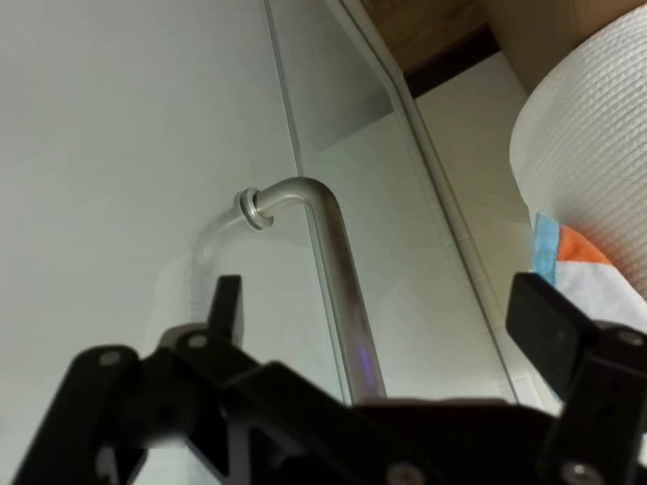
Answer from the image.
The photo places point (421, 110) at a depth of 1.289 m.
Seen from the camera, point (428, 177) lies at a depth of 1.191 m.
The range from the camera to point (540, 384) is 0.950 m.
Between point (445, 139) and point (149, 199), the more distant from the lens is point (445, 139).
